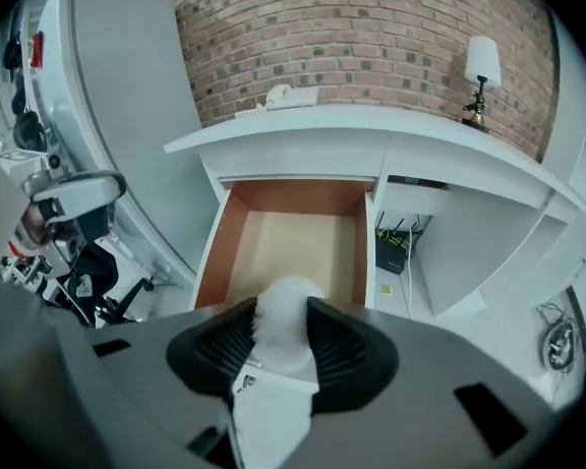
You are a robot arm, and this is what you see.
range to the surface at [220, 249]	29.8 cm
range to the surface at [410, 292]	68.6 cm
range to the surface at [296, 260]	33.7 cm
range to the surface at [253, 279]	33.6 cm
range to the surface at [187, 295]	73.6 cm
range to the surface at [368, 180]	22.8 cm
